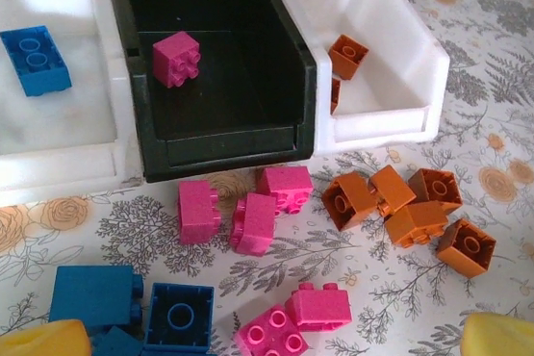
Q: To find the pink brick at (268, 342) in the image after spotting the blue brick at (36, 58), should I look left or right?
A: right
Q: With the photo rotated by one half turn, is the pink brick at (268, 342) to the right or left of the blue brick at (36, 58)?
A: left
